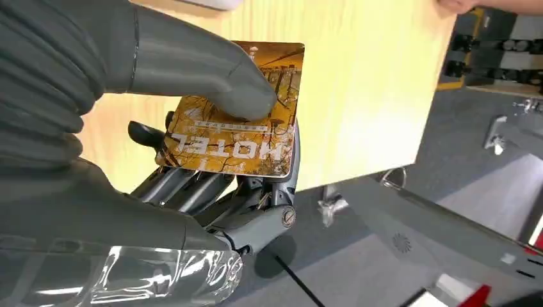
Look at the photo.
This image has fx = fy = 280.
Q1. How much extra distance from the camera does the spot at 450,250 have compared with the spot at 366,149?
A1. ~0.671m

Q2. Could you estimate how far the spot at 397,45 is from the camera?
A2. ~0.418m

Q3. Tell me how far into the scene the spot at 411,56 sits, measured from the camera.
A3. ~0.448m

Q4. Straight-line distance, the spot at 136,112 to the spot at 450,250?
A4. ~1.308m

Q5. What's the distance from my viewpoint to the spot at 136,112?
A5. ~0.237m

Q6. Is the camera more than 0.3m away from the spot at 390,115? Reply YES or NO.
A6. YES

